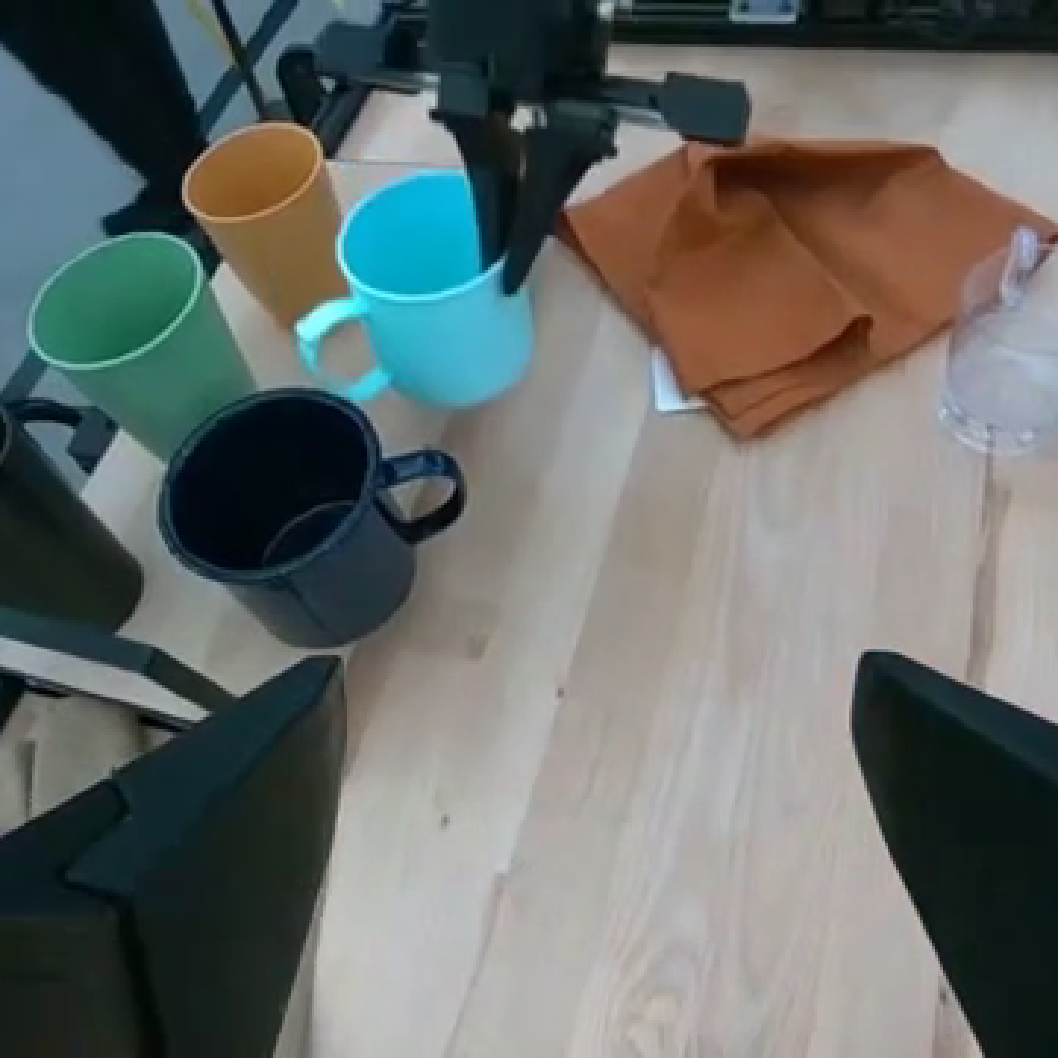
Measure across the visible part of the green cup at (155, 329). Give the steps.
Real span ~ 7.5 cm
Edges: (79, 389), (209, 288)
Apparent span = sqrt((209 - 79)**2 + (389 - 288)**2) = 165 px
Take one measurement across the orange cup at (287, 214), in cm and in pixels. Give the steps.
Real span ~ 6.9 cm
Edges: (221, 251), (334, 189)
Apparent span = sqrt((334 - 221)**2 + (251 - 189)**2) = 129 px
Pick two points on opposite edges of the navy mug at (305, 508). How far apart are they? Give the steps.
Real span ~ 12.1 cm
Edges: (194, 435), (412, 578)
Apparent span = sqrt((412 - 194)**2 + (578 - 435)**2) = 261 px
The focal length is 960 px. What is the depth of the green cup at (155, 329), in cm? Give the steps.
Depth = focal length * real span / apparent span = 960 * 7.5 / 165 = 43.6 cm
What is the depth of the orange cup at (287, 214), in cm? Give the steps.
Depth = focal length * real span / apparent span = 960 * 6.9 / 129 = 51.3 cm
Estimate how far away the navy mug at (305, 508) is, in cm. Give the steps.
Depth = focal length * real span / apparent span = 960 * 12.1 / 261 = 44.5 cm
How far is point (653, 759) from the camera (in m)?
0.459
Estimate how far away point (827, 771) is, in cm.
44.2
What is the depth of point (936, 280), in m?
0.573
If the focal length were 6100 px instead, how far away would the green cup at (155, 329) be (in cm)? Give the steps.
Depth = focal length * real span / apparent span = 6100 * 7.5 / 165 = 277.3 cm
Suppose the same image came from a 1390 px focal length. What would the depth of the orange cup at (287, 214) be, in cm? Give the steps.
Depth = focal length * real span / apparent span = 1390 * 6.9 / 129 = 74.3 cm
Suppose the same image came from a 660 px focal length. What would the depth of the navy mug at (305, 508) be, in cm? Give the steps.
Depth = focal length * real span / apparent span = 660 * 12.1 / 261 = 30.6 cm
